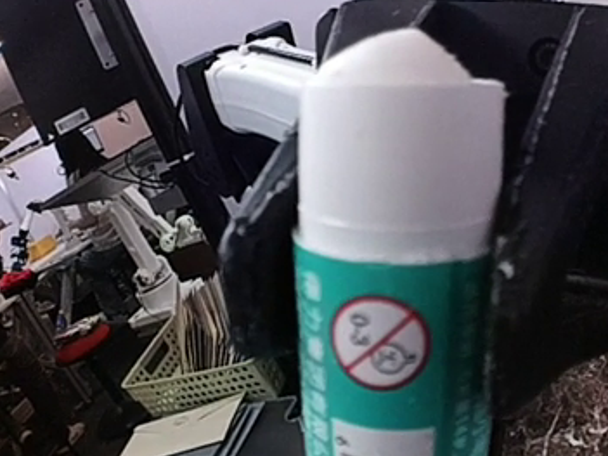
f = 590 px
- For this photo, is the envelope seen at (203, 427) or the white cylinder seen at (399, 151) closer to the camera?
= white cylinder
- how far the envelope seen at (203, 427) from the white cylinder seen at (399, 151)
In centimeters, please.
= 81.5
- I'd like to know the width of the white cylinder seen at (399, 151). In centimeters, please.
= 1.9
